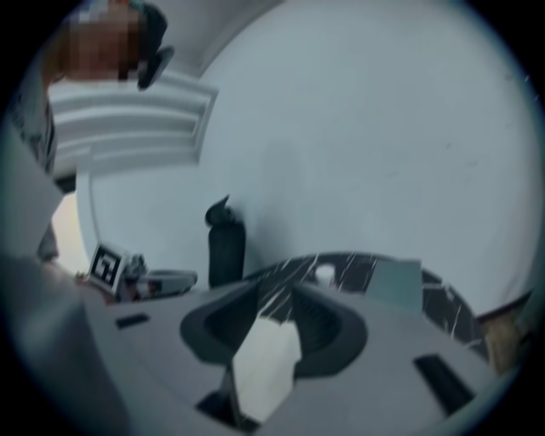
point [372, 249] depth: 47.2 cm.
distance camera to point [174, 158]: 93.9 cm.
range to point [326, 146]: 49.3 cm.
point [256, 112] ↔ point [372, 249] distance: 93.1 cm.
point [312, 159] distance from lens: 54.2 cm.
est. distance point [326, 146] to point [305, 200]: 25.9 cm.
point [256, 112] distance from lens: 62.1 cm.
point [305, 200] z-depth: 61.1 cm.
